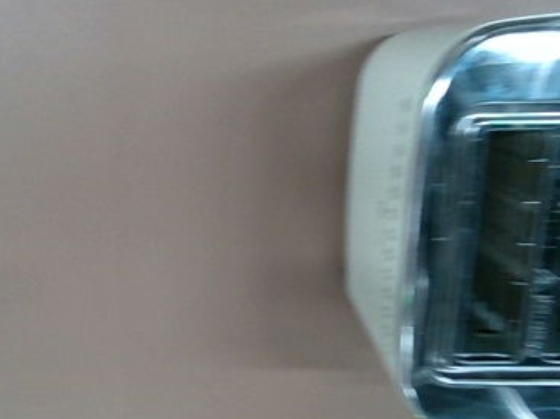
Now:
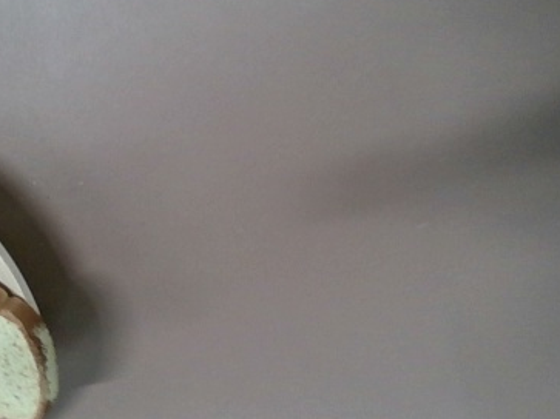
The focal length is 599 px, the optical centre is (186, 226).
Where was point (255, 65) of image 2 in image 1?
[33, 92]
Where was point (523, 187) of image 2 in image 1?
[180, 222]
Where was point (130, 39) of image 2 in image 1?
out of view
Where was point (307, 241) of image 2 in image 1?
[39, 223]
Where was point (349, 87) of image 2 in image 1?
[89, 126]
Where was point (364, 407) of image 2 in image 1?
[52, 359]
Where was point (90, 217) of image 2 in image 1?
out of view
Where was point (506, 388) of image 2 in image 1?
[148, 362]
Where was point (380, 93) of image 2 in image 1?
[107, 136]
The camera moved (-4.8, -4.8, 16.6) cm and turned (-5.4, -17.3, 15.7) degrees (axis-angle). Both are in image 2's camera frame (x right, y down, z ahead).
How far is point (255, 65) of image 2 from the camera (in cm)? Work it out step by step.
Same point in image 1: (33, 92)
Lens distortion: small
Corrected for the turn = (33, 92) rotated by (5.4, 17.3, -15.7) degrees = (176, 60)
Parallax in x = 176 - 255 = -79 px
Pixels from centre = 176 - 186 = -10 px
Depth = (focal length * move right - pixels from centre * move ahead) / parallax = (599 * (-4.8) - (-10) * 16.6) / (-79) = (-2875.2 - (-166)) / (-79) = -2709.2 / (-79) = 34.3 cm
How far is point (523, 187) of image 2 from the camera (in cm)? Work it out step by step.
Same point in image 1: (180, 222)
Lens distortion: small
Corrected for the turn = (180, 222) rotated by (5.4, 17.3, -15.7) degrees = (355, 140)
Parallax in x = 355 - 523 = -168 px
Pixels from centre = 355 - 186 = 169 px
Depth = (focal length * move right - pixels from centre * move ahead) / parallax = (599 * (-4.8) - 169 * 16.6) / (-168) = (-2875.2 - 2805.4) / (-168) = -5680.6 / (-168) = 33.8 cm
